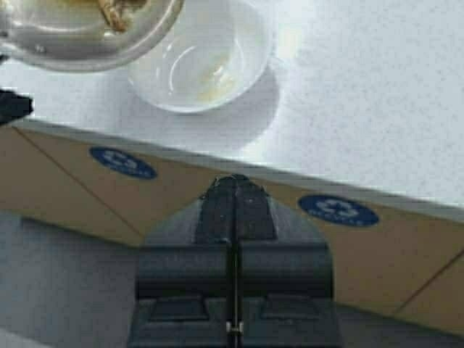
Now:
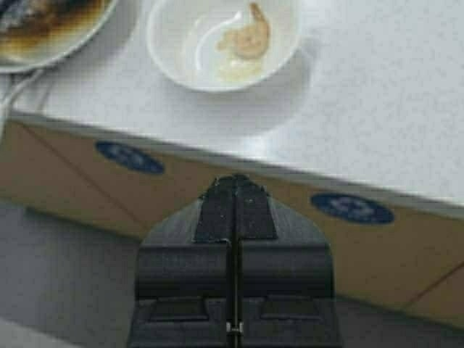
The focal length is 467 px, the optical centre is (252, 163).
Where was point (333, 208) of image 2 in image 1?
[320, 210]
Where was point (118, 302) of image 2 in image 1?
[114, 311]
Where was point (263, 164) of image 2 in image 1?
[250, 166]
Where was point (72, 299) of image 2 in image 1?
[68, 309]
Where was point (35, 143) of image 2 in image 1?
[33, 150]
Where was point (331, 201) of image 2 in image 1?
[318, 203]
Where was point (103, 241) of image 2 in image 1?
[99, 250]
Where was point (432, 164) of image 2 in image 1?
[410, 164]
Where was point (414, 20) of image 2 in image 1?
[393, 29]
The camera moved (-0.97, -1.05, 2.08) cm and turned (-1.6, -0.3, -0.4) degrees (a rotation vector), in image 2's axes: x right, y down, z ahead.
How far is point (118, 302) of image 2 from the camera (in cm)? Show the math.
In image 1: (114, 311)
Lens distortion: small
With the camera's turn undone = (114, 311) rotated by (1.6, 0.3, 0.4) degrees = (117, 296)
Shift in y = 296 − 302 = -6 px, too small to triangulate
Estimated depth ≈ 125.8 cm
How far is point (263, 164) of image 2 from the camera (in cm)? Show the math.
In image 1: (250, 166)
Lens distortion: small
With the camera's turn undone = (250, 166) rotated by (1.6, 0.3, 0.4) degrees = (252, 153)
Shift in x = 252 − 263 = -11 px
Pixels from centre = 252 − 252 = 0 px
Depth = (focal length × move right − pixels from centre × move ahead) / shift = (467 × (-0.97) − 0 × 2.08) / (-11) = (-452.99 − 0) / (-11) = -452.99 / (-11) = 41.2 cm
